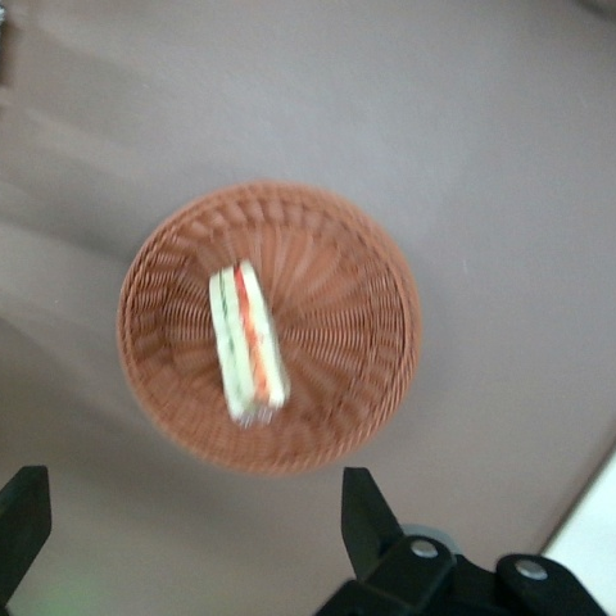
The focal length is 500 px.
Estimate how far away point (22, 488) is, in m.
0.131
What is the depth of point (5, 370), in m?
0.568
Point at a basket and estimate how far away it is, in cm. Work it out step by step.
Location: (349, 308)
Edges: (164, 222), (375, 433)
Span in the image = sqrt((375 - 164)^2 + (433 - 222)^2) = 298 px
Physical span: about 29.2 cm
Distance = focal length * physical span / span in the image = 500 * 29.2 / 298 = 49.0 cm
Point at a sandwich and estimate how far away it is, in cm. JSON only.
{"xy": [247, 339], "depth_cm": 44.8}
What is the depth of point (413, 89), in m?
0.471
